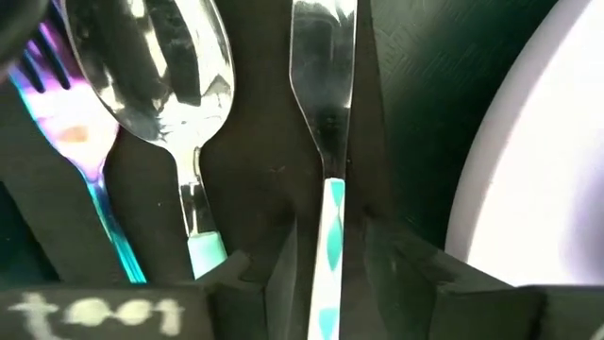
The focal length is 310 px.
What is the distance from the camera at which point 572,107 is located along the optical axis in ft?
0.34

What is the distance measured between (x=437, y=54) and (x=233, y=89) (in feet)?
0.22

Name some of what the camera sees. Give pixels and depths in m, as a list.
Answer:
- knife (324, 85): 0.093 m
- fork (65, 142): 0.090 m
- spoon (155, 76): 0.088 m

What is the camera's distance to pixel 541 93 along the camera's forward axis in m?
0.07

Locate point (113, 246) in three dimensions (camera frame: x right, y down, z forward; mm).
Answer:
(-64, 25, 102)

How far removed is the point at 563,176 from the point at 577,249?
0.123 feet

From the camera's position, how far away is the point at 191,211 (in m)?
0.10

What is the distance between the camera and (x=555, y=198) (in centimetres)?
11.8

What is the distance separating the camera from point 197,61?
87 millimetres

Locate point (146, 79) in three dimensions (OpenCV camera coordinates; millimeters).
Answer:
(-46, -27, 88)

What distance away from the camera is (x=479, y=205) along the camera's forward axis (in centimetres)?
8.0

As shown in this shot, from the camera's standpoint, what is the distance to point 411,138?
107 millimetres

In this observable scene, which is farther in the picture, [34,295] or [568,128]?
[568,128]

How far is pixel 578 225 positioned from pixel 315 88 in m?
0.12

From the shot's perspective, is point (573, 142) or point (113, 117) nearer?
point (113, 117)

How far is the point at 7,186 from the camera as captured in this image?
3.58 inches

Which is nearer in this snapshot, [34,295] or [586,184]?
[34,295]

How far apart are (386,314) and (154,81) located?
0.09 m
